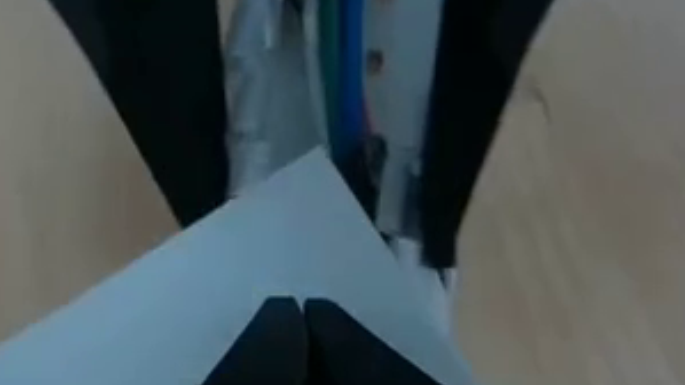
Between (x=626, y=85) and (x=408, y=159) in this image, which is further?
(x=626, y=85)

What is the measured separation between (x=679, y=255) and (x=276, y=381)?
0.370ft

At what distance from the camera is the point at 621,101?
0.575ft

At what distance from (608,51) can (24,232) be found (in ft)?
0.459

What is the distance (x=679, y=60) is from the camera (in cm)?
17.9

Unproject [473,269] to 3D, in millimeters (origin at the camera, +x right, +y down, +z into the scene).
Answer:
(26, 16, 162)

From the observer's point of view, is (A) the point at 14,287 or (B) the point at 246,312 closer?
(B) the point at 246,312

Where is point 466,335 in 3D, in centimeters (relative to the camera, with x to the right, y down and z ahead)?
(2.4, 2.9, 15.7)

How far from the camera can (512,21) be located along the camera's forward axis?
113 millimetres

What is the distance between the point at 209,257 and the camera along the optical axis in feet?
0.359

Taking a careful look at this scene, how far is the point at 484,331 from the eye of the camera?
0.157m

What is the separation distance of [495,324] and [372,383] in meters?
0.084

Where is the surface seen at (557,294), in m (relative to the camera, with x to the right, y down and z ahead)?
(0.043, 0.021, 0.160)

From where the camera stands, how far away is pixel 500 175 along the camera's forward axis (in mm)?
170

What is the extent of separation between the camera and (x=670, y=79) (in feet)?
0.581

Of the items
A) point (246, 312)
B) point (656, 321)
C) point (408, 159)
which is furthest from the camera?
point (656, 321)

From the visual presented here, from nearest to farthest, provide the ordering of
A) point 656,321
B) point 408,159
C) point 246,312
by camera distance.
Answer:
point 246,312, point 408,159, point 656,321

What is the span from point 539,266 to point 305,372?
0.298 ft

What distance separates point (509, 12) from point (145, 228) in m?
0.094

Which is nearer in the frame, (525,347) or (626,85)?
(525,347)

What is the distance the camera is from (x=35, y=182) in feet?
0.560

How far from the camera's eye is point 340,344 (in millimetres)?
89

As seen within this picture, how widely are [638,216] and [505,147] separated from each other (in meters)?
0.030
